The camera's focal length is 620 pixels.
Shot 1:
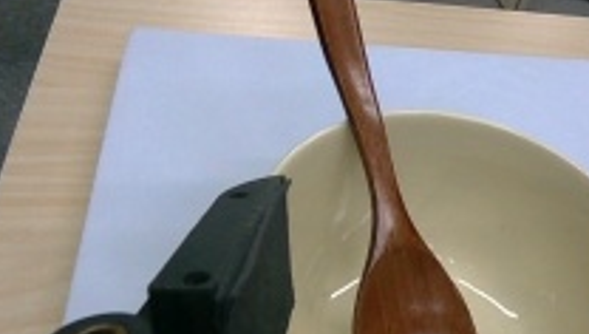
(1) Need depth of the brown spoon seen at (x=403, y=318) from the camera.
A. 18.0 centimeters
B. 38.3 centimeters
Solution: A
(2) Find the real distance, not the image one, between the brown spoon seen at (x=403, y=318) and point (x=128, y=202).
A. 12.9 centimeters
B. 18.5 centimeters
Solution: A
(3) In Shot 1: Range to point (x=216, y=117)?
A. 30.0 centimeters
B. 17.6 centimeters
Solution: A
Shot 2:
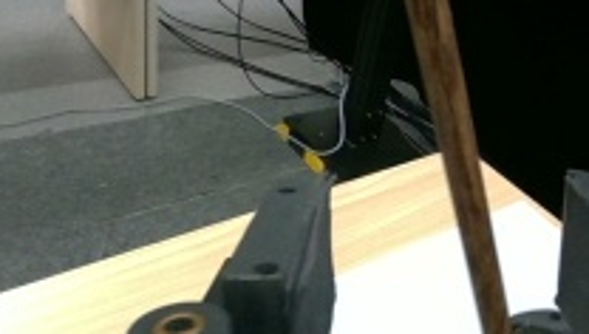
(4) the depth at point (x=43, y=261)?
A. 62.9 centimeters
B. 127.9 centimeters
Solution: B
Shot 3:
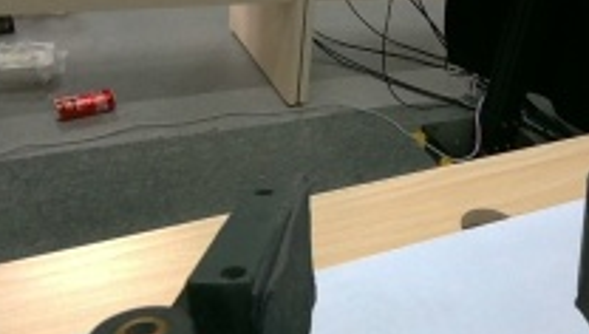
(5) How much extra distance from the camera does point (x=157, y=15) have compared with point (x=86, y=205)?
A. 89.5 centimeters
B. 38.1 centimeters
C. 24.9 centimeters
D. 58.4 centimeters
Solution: A
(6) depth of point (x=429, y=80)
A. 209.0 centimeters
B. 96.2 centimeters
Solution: A
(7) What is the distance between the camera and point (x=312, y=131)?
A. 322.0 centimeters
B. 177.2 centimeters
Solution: B
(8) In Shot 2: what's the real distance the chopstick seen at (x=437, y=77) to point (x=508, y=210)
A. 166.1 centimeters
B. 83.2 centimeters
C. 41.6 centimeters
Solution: C
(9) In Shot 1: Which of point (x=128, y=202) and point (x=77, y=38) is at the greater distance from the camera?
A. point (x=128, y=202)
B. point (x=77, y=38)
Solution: B
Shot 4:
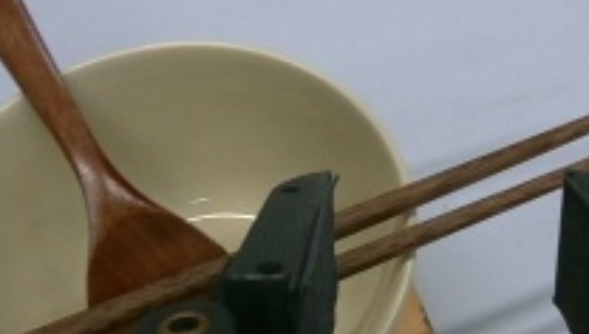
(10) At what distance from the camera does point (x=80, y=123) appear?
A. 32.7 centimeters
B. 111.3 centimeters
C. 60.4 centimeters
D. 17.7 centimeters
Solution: D
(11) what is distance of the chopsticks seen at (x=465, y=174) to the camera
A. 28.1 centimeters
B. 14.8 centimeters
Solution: B
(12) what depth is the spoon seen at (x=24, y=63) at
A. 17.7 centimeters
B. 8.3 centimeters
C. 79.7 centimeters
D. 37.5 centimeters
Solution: A
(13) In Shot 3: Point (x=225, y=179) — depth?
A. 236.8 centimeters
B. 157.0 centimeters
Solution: B
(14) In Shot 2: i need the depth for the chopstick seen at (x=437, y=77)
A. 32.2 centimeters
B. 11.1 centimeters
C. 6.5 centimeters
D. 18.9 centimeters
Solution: B
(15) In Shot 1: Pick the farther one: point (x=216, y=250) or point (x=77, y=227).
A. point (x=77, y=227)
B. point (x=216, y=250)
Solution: A
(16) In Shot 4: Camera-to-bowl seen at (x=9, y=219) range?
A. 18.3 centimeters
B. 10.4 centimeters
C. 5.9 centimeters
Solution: A
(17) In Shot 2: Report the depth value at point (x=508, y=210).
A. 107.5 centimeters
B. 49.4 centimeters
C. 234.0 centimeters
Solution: B
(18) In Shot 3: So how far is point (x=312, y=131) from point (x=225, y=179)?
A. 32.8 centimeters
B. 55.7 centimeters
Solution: A
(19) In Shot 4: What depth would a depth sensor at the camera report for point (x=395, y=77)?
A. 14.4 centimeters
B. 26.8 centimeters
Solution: B
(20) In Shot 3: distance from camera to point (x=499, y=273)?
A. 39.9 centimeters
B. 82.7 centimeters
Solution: A
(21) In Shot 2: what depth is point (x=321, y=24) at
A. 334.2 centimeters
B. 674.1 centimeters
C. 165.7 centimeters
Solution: C
